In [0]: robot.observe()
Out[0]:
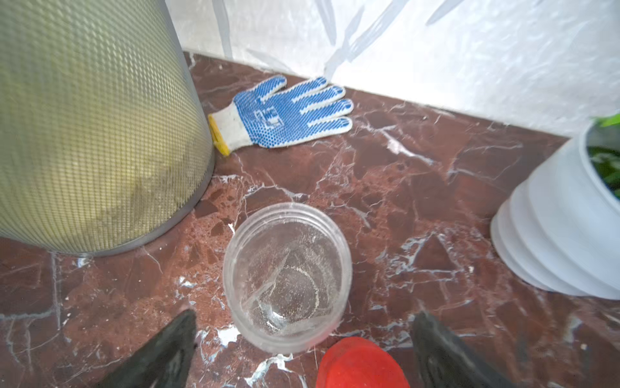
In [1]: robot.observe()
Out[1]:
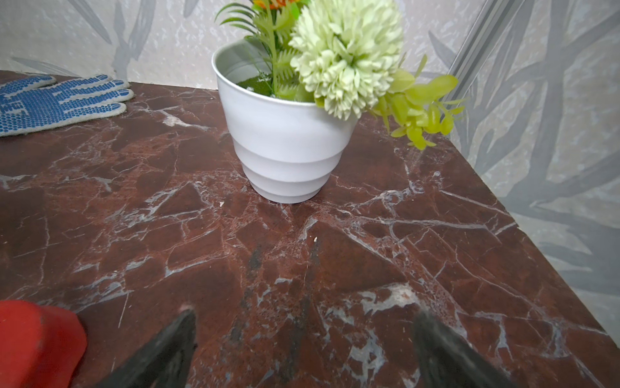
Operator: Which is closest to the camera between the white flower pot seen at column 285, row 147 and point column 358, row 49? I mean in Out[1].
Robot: Point column 358, row 49 is nearer.
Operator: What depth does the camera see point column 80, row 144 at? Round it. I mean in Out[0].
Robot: The depth is 14cm.
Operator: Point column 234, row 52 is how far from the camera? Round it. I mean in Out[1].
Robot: Depth: 20cm.
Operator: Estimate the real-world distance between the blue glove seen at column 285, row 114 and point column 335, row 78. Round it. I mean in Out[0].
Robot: Just about 14cm.
